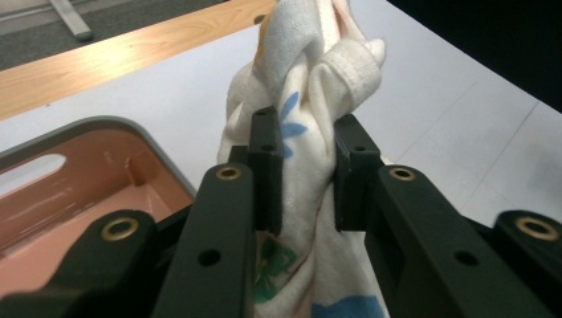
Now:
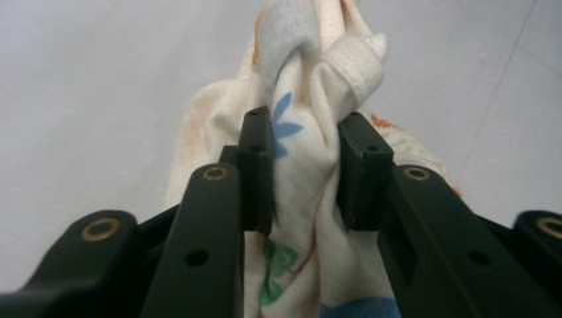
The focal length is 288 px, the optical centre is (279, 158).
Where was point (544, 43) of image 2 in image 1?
[497, 181]
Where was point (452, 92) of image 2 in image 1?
[448, 193]
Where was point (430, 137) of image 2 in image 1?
hidden
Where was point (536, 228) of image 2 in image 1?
on the gripper
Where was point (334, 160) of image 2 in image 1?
moved
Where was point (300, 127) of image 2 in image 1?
moved
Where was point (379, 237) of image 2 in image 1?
on the gripper
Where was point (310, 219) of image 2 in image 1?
moved
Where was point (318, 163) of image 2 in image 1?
moved
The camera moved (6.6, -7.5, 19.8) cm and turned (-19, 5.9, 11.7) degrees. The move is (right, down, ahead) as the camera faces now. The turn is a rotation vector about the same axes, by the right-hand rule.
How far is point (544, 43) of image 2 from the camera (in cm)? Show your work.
In image 1: (497, 181)
Lens distortion: small
Corrected for the turn = (497, 181) rotated by (19, -5.9, -11.7) degrees = (454, 44)
Disparity in x = 454 - 544 = -90 px
Pixels from centre = 454 - 279 = 175 px
Depth = (focal length * move right - pixels from centre * move ahead) / disparity = (288 * 6.6 - 175 * 19.8) / (-90) = (1900.8 - 3465) / (-90) = -1564.2 / (-90) = 17.4 cm
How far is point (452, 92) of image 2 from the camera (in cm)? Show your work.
In image 1: (448, 193)
Lens distortion: small
Corrected for the turn = (448, 193) rotated by (19, -5.9, -11.7) degrees = (409, 66)
Disparity in x = 409 - 452 = -43 px
Pixels from centre = 409 - 279 = 130 px
Depth = (focal length * move right - pixels from centre * move ahead) / disparity = (288 * 6.6 - 130 * 19.8) / (-43) = (1900.8 - 2574) / (-43) = -673.2 / (-43) = 15.7 cm
